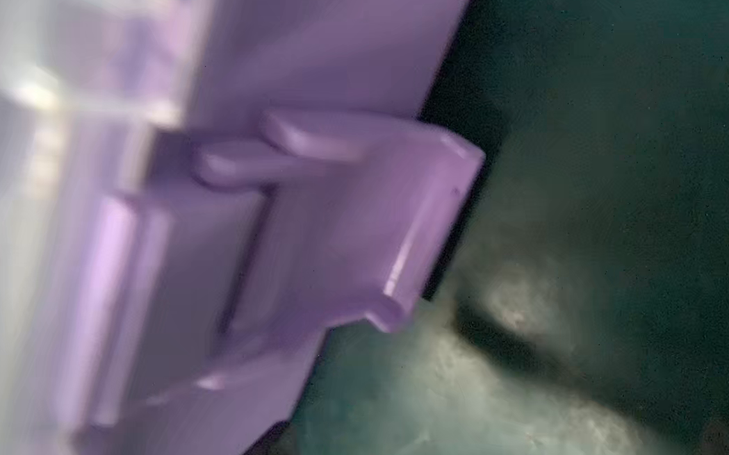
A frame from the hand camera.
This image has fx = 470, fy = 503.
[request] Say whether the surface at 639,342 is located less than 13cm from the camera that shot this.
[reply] Yes.
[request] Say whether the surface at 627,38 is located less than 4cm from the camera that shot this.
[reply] No.
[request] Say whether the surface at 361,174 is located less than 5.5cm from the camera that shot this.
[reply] No.
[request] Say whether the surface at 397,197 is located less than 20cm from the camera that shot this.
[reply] Yes.
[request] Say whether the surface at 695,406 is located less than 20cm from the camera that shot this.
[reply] Yes.
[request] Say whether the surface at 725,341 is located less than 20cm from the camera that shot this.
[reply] Yes.
